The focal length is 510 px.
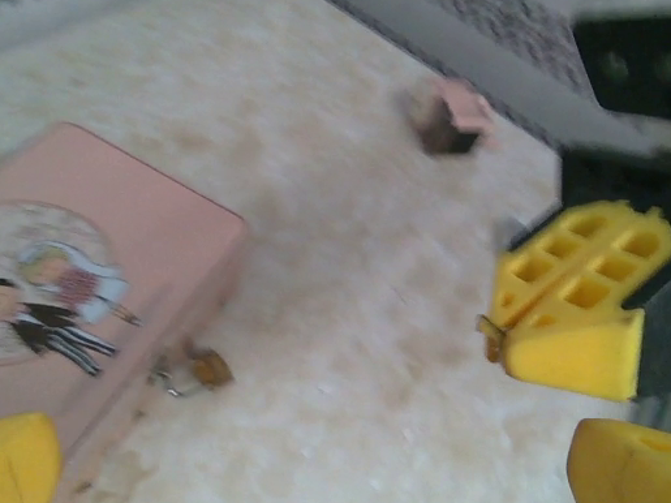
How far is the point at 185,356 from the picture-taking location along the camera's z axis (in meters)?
0.384

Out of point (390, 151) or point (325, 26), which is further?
point (325, 26)

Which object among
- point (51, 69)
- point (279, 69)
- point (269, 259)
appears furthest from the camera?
point (279, 69)

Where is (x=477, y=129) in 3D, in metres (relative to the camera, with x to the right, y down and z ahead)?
(0.152, -0.131, 0.560)

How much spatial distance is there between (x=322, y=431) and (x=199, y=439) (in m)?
0.091

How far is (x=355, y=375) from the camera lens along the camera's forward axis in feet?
1.376

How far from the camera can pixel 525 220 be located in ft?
1.867

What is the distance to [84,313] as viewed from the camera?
1.007 feet

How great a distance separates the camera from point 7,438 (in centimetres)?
7.8

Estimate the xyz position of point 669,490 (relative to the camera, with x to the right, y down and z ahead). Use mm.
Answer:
(46, 33, 72)

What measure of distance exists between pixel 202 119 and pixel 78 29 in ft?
0.644

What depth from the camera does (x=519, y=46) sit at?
26.74 inches

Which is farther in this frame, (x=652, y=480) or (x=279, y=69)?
(x=279, y=69)

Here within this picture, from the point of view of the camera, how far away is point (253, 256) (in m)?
0.461

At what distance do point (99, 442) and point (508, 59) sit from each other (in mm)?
662

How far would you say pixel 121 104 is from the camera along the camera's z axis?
0.526m

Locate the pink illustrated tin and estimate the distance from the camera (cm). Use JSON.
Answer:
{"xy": [31, 289], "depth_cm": 30.6}

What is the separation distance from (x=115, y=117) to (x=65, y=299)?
271mm

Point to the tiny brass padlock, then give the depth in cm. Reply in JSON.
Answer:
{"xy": [205, 368], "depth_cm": 36.9}
